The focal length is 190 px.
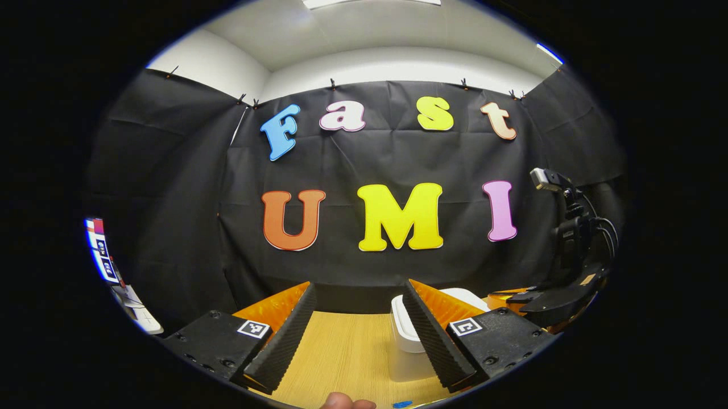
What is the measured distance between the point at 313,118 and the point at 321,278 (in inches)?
34.09

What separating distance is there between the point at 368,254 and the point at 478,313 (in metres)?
0.61

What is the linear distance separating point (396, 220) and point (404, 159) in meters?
0.30

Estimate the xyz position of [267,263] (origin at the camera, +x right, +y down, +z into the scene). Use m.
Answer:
(-0.416, 0.282, 0.687)

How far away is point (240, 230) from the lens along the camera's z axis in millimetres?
708

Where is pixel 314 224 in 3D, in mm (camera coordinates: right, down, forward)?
(-186, 78, 702)

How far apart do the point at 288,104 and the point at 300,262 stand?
98.0 cm

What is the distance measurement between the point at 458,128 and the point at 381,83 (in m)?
0.51

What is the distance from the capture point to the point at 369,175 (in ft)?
2.39

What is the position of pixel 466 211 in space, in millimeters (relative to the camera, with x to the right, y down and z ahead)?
(430, 17, 662)

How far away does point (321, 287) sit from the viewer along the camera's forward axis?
2.098 ft

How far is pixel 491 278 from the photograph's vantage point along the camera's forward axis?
571 millimetres

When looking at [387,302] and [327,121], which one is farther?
[327,121]

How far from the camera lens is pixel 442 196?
0.68 m

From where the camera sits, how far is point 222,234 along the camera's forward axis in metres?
0.68

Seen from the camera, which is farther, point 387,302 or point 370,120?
point 370,120

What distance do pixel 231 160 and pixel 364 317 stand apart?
1047mm

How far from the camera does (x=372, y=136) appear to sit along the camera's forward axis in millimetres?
753

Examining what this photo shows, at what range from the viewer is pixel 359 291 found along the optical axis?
2.076 ft

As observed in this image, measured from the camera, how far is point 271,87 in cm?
96.8
